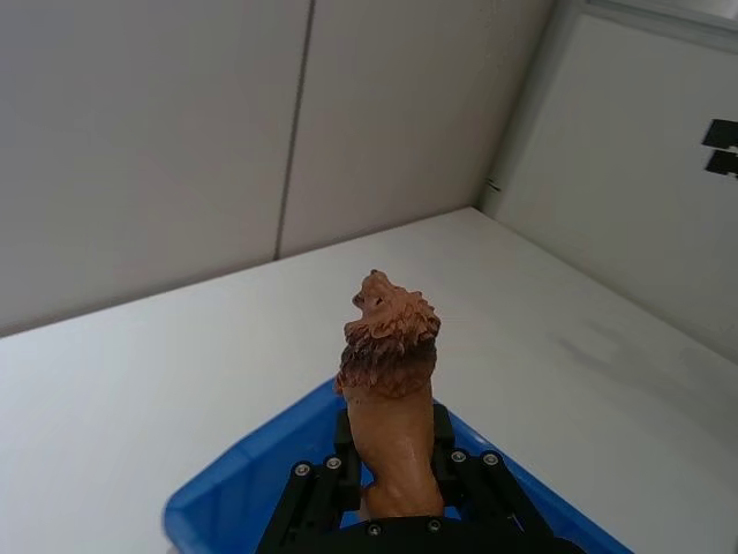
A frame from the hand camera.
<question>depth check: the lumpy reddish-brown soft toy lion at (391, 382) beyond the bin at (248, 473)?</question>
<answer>no</answer>
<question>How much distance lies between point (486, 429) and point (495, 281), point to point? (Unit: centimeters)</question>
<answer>approximately 27.2 centimetres</answer>
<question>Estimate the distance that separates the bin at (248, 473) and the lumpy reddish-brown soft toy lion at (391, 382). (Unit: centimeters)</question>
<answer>approximately 14.6 centimetres</answer>
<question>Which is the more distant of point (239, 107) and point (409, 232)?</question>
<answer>point (409, 232)</answer>
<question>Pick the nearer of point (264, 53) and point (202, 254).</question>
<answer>point (264, 53)</answer>
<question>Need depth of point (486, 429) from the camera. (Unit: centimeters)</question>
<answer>approximately 40.5 centimetres</answer>
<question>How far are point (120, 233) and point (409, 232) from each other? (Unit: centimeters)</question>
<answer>approximately 40.5 centimetres</answer>
